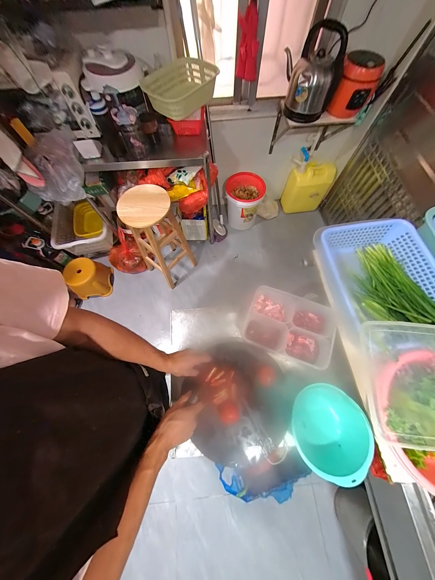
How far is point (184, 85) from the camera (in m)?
0.88
